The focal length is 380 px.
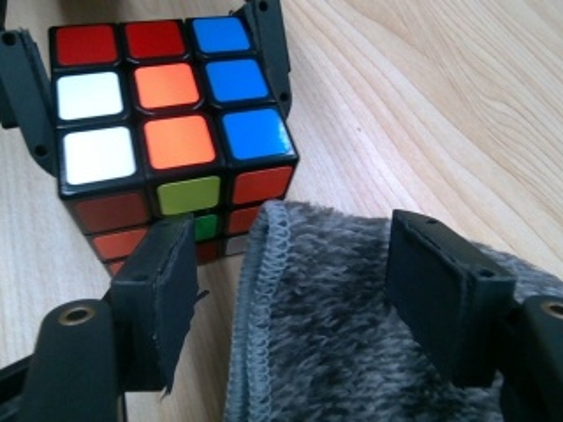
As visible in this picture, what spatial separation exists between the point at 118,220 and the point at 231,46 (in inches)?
1.96

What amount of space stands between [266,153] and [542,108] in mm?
196

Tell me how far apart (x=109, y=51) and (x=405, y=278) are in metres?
0.08

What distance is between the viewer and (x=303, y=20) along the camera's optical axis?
0.21 m

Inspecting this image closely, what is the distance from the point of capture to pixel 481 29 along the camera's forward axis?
234 millimetres

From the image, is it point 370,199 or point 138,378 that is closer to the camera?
point 138,378

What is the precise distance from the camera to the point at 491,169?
0.18 m

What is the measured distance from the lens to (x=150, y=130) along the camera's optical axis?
0.08 metres

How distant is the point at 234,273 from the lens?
0.450 feet

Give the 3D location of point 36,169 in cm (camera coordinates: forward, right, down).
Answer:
(14.0, -9.4, -1.6)

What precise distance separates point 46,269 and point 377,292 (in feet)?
0.35

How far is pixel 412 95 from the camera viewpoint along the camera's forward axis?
19.7 centimetres

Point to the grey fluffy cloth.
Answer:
[345, 352]

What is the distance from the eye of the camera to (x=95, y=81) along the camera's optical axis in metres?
0.08

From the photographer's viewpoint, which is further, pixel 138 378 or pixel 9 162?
pixel 9 162

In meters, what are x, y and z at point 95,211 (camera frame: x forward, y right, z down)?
(0.073, -0.036, 0.000)

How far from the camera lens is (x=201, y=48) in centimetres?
9.1

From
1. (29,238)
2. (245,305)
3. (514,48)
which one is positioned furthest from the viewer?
(514,48)
